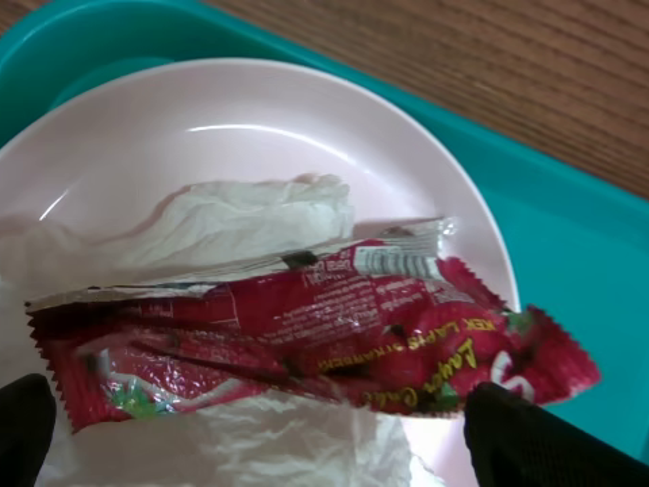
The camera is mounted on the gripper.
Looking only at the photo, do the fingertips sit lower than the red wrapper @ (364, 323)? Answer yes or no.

Yes.

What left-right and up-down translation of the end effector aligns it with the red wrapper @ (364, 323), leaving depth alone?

You point straight at the red wrapper after moving 2.8 centimeters right and 0.1 centimeters up.

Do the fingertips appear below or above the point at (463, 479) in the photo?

In the photo, the fingertips are above the point at (463, 479).

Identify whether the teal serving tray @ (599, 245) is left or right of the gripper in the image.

Relative to my fingers, the teal serving tray is on my right.

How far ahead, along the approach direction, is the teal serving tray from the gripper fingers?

The forward distance from the fingertips along the approach axis to the teal serving tray is 9.4 centimeters.

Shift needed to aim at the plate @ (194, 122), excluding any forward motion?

Along its own axes, the gripper should go toward the plate by 2.0 centimeters left and 4.7 centimeters up.

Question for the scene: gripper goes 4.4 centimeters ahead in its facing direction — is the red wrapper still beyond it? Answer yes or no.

No

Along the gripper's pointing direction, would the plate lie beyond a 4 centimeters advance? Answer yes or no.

Yes

